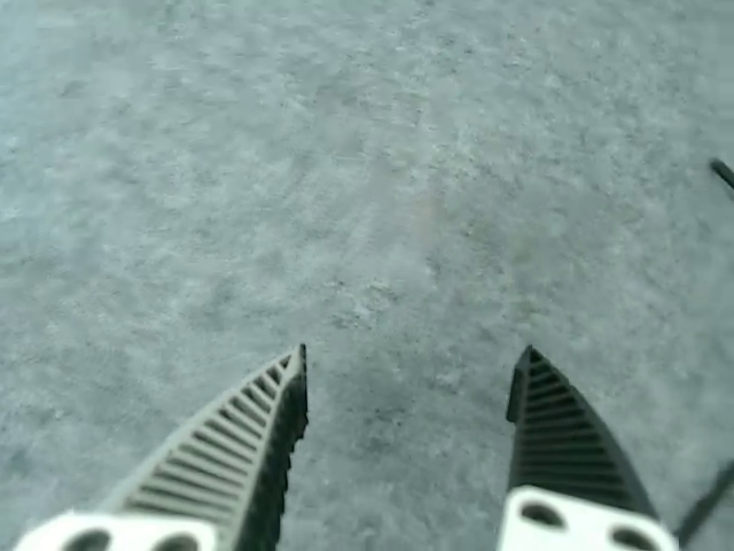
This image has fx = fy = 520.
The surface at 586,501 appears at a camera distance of 7.8 cm.
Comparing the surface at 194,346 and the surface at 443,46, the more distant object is the surface at 443,46.
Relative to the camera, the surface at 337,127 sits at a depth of 21.2 cm.
